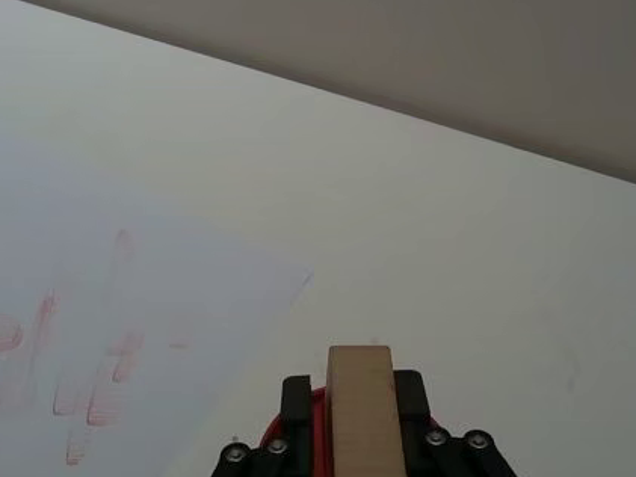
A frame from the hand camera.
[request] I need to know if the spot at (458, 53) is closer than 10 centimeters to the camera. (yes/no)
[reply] no
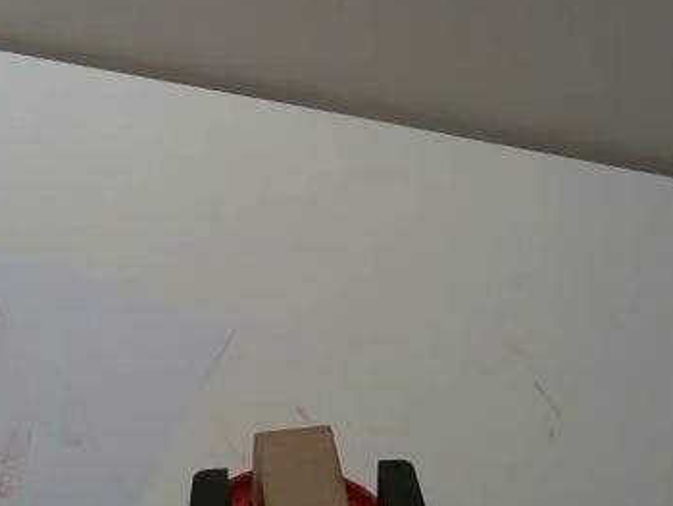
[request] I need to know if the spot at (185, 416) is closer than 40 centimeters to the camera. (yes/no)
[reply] yes
